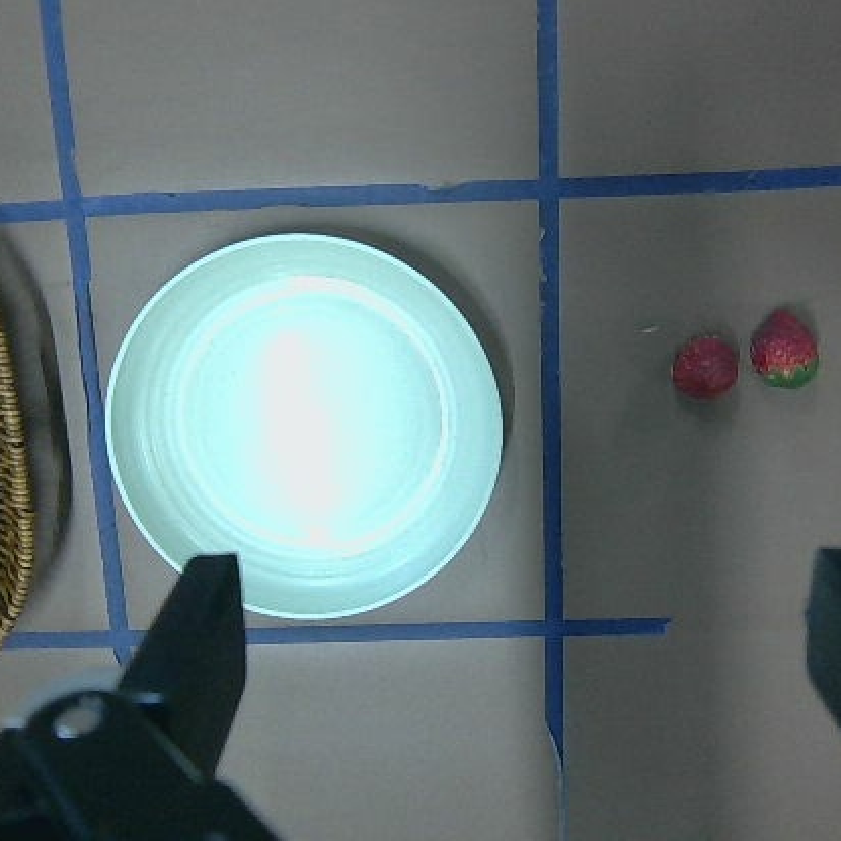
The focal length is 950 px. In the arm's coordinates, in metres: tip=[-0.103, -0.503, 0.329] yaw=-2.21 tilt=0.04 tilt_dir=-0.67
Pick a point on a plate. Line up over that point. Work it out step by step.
Plate: pixel (307, 416)
Spot straight below the gripper: (493, 320)
Error right in the image ≈ -0.096 m
Error up in the image ≈ -0.049 m
Image right, in the arm's axes = (cos(yaw), sin(yaw)) = (cos(-2.21), sin(-2.21)) = (-0.597, -0.803)
Image up, in the arm's axes = (-sin(yaw), cos(yaw)) = (0.803, -0.597)
Move = error right * image right + error up * image up = -0.096 * (-0.597, -0.803) + (-0.049) * (0.803, -0.597) = (0.018, 0.106) m
Target = tip + move = (-0.103, -0.503) + (0.018, 0.106) = (-0.085, -0.397) m
Length of the move = sqrt(0.018^2 + 0.106^2) = 0.108 m
Already lined up (within 0.02 m)? 0.108 >= 0.02, so no
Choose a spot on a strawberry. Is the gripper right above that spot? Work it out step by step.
Strawberry: pixel (785, 349)
Spot straight below the gripper: (493, 320)
Error right in the image ≈ 0.139 m
Error up in the image ≈ -0.013 m
Image right, in the arm's axes = (cos(yaw), sin(yaw)) = (cos(-2.21), sin(-2.21)) = (-0.597, -0.803)
Image up, in the arm's axes = (-sin(yaw), cos(yaw)) = (0.803, -0.597)
Move = error right * image right + error up * image up = 0.139 * (-0.597, -0.803) + (-0.013) * (0.803, -0.597) = (-0.093, -0.104) m
Target = tip + move = (-0.103, -0.503) + (-0.093, -0.104) = (-0.196, -0.607) m
Length of the move = sqrt((-0.093)^2 + (-0.104)^2) = 0.140 m
Lined up (within 0.02 m)? 0.140 >= 0.02, so no
